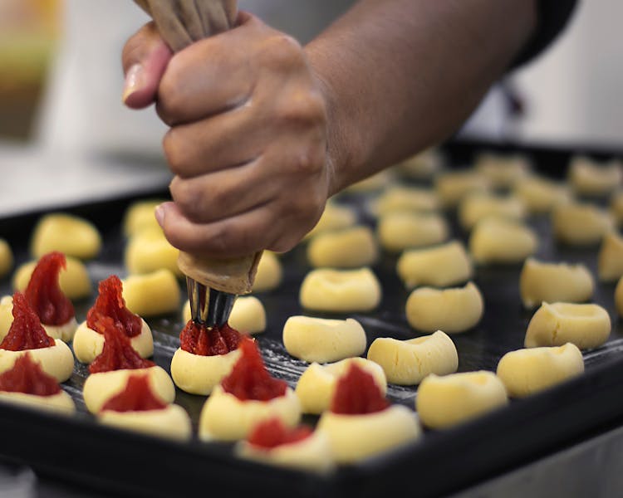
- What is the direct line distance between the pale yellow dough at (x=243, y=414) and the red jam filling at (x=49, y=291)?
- Approximately 0.184 m
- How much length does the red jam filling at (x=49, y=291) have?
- Approximately 0.033 m
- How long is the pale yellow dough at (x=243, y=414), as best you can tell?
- Approximately 0.038 m
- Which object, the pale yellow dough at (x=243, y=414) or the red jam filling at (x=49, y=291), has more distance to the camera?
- The red jam filling
